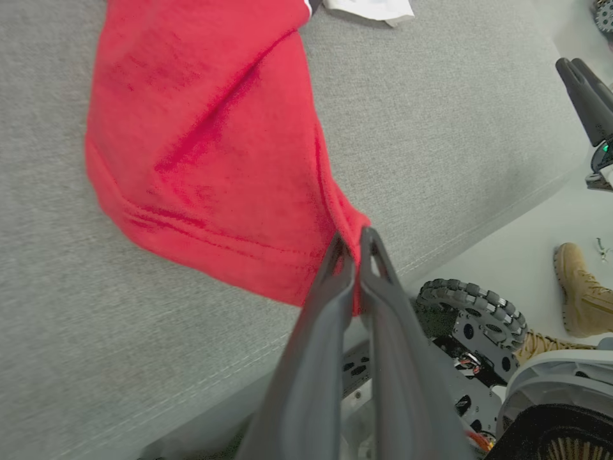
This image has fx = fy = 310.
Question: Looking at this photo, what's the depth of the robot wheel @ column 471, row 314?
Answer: Looks like 0.477 m.

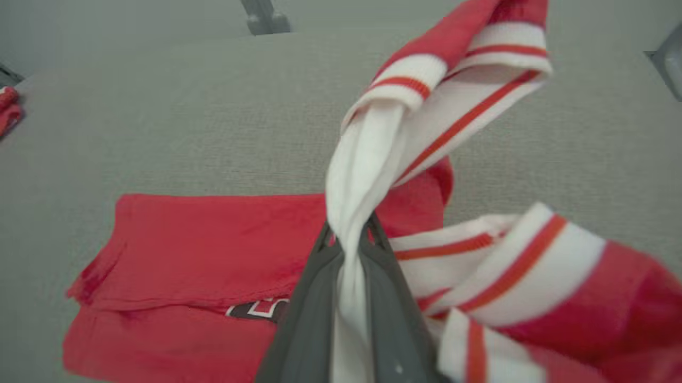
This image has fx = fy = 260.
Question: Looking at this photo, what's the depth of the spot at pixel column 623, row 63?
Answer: Looks like 0.251 m.

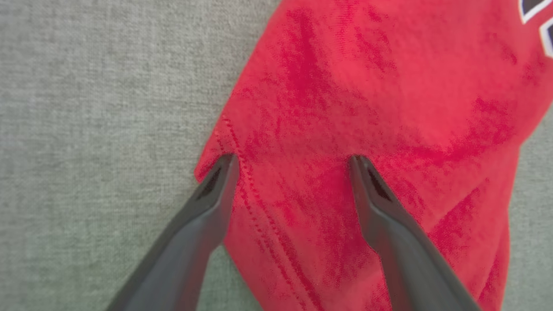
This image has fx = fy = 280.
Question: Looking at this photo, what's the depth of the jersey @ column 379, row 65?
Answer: Looks like 0.110 m.

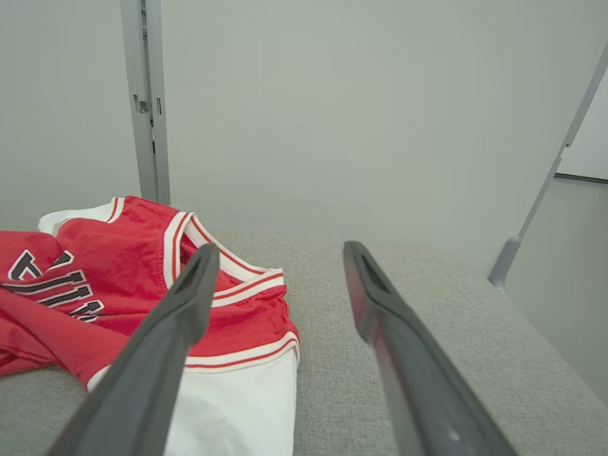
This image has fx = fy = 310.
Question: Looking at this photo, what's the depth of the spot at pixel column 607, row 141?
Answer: Looks like 2.563 m.

